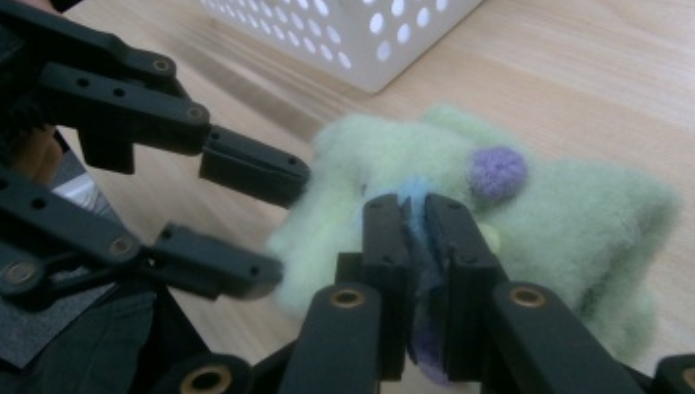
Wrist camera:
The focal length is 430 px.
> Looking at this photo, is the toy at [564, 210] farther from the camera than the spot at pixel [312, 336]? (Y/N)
Y
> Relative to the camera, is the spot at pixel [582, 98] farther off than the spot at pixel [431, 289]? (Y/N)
Y
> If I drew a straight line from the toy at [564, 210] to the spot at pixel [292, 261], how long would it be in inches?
around 3.1 in
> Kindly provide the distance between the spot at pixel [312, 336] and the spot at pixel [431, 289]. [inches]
around 1.3 in
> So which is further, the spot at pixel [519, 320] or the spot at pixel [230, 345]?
the spot at pixel [230, 345]
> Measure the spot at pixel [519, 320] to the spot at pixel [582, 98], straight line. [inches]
around 6.2 in
